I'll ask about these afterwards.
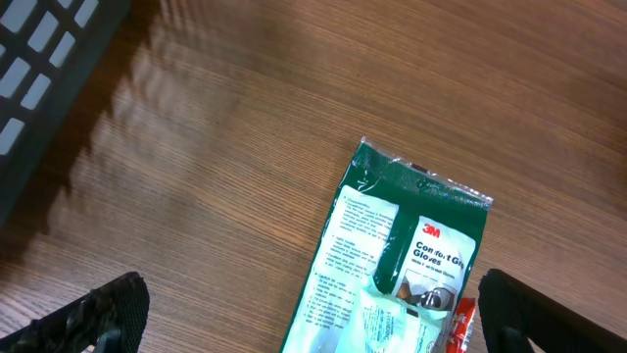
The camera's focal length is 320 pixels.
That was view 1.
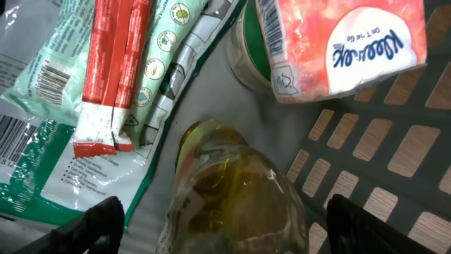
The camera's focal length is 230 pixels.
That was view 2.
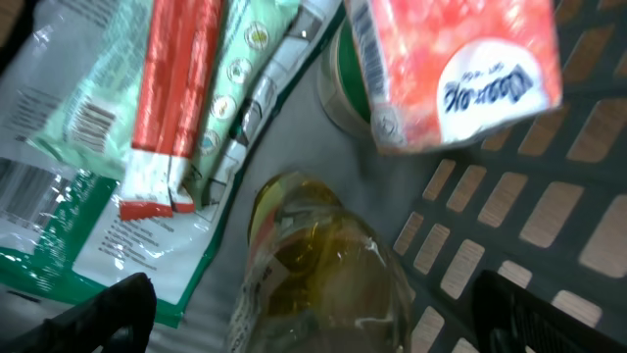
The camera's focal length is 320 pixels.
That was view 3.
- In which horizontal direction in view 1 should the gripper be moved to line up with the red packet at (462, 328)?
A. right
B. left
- A
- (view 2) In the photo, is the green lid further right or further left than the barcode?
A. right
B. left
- A
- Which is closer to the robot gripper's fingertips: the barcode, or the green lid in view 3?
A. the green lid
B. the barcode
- A
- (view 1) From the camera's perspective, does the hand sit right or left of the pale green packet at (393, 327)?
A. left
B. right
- A
